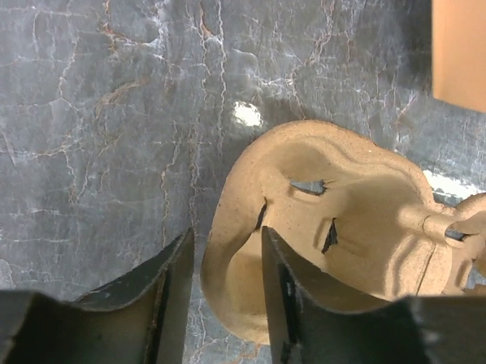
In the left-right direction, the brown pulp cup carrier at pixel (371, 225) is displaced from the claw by 7.0 cm right.
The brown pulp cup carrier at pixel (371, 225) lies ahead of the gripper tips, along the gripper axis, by 0.7 cm.
